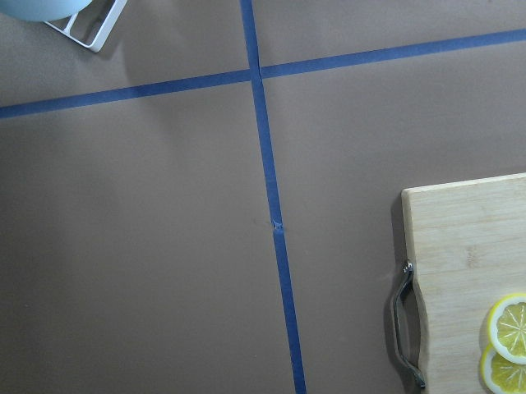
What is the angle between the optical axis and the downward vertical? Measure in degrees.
About 4°.
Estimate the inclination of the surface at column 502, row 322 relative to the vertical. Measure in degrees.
About 85°.
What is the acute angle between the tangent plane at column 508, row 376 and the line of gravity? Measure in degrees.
About 89°.
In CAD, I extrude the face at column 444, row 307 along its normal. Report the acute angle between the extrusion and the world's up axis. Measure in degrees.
About 2°.
